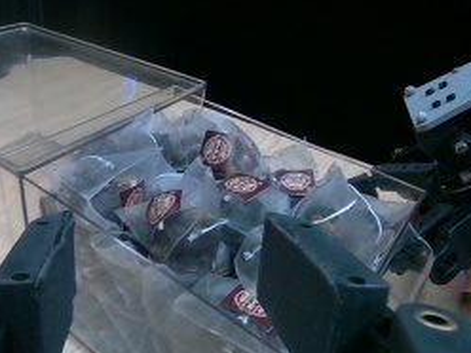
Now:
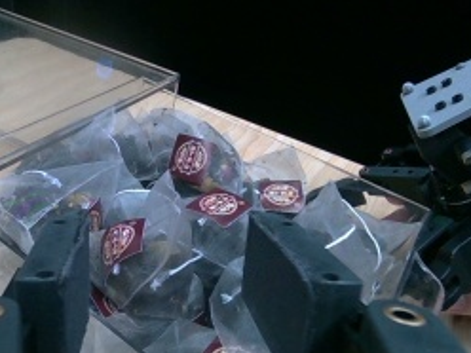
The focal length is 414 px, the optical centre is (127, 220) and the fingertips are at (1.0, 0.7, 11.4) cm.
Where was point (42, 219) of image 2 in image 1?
[98, 193]
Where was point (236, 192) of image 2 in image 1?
[256, 176]
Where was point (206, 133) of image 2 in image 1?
[229, 130]
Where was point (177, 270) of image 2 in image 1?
[208, 229]
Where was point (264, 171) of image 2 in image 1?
[281, 163]
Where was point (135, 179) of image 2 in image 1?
[171, 167]
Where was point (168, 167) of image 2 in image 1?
[197, 160]
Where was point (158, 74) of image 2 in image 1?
[187, 83]
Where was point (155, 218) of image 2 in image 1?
[188, 193]
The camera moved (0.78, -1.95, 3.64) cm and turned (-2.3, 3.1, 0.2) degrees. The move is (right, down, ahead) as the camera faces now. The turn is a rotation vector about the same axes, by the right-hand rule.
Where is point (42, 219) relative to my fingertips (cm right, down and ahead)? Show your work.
In image 1: (98, 193)
Lens distortion: small
Without the rotation = (98, 193) rotated by (2.3, -3.1, -0.2) degrees = (75, 176)
Parallax in y = 176 − 219 = -43 px
Pixels from centre = 176 − 220 = -44 px
Depth = (focal length × move down − pixels from centre × move ahead) ÷ parallax = (414 × (-1.95) − (-44) × 3.64) ÷ (-43) = (-807.3 − (-160.16)) ÷ (-43) = -647.14 ÷ (-43) = 15.0 cm
Right of the camera = (x − centre x) × depth ÷ focal length = (42 − 127) × 15.0 ÷ 414 = -3.1 cm
Down from the camera = (y − centre y) × depth ÷ focal length = (219 − 220) × 15.0 ÷ 414 = 0.0 cm
Offset = (right, down, depth) − fingertips = (-3.1, 0.0, 15.0) − (1.0, 0.7, 11.4) = (-4.1, -0.7, 3.6) cm
Is that point where the fingertips would close? no
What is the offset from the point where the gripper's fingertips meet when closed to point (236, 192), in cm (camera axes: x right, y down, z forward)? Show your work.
In image 1: (256, 176)
Lens distortion: small
Without the rotation = (256, 176) rotated by (2.3, -3.1, -0.2) degrees = (232, 160)
Parallax in y = 160 − 192 = -32 px
Pixels from centre = 160 − 220 = -60 px
Depth = (focal length × move down − pixels from centre × move ahead) ÷ parallax = (414 × (-1.95) − (-60) × 3.64) ÷ (-32) = (-807.3 − (-218.4)) ÷ (-32) = -588.9 ÷ (-32) = 18.4 cm
Right of the camera = (x − centre x) × depth ÷ focal length = (236 − 127) × 18.4 ÷ 414 = 4.8 cm
Down from the camera = (y − centre y) × depth ÷ focal length = (192 − 220) × 18.4 ÷ 414 = -1.2 cm
Offset = (right, down, depth) − fingertips = (4.8, -1.2, 18.4) − (1.0, 0.7, 11.4) = (3.8, -1.9, 7.0) cm
Is that point where the fingertips would close? no
